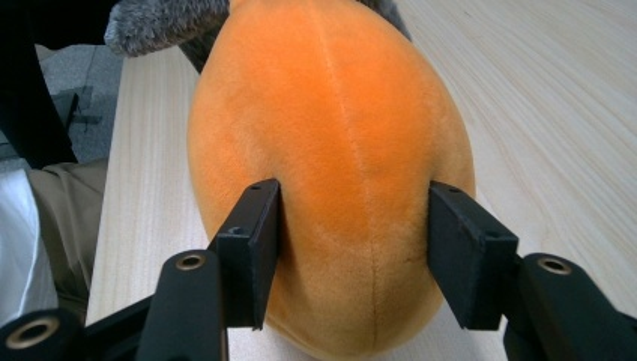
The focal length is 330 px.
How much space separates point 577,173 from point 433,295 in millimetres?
187

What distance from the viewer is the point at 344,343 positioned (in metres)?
0.09

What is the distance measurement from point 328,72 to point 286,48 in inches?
0.62

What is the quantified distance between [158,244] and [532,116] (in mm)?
276

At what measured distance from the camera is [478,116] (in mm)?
248

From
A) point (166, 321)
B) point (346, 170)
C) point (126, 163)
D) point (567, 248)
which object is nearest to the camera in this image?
point (166, 321)

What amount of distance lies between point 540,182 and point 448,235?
173 mm

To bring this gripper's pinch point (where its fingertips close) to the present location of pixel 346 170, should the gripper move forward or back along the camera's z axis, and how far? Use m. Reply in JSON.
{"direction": "back", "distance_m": 0.028}

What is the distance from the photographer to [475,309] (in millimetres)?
70

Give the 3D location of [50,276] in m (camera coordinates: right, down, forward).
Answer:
(-0.213, 0.076, 0.257)

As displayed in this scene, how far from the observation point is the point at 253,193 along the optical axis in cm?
8.6

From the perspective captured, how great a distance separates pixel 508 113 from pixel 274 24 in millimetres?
219

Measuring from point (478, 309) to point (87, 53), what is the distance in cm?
187.1

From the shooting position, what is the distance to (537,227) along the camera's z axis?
0.19m

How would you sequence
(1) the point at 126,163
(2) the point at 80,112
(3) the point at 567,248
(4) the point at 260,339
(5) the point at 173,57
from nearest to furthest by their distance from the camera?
1. (4) the point at 260,339
2. (3) the point at 567,248
3. (1) the point at 126,163
4. (5) the point at 173,57
5. (2) the point at 80,112

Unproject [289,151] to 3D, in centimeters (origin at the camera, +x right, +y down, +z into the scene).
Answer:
(-0.8, -0.8, 9.0)

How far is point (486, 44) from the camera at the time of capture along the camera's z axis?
0.31 meters

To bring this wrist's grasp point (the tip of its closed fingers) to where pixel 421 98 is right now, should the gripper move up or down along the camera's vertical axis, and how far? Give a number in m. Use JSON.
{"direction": "up", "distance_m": 0.031}

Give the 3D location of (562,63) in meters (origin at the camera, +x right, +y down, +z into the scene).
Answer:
(0.219, -0.104, 0.290)

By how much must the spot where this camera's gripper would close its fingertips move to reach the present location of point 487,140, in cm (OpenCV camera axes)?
(11.2, -3.5, 12.0)

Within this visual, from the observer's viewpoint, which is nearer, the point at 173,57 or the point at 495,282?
the point at 495,282

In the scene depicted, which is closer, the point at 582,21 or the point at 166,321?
the point at 166,321

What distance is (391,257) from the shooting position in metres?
0.08

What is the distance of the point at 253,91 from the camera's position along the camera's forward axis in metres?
0.10

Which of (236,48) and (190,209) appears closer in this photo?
(236,48)

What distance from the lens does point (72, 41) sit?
1.19 metres

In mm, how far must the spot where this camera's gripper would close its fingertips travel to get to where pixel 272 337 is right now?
86
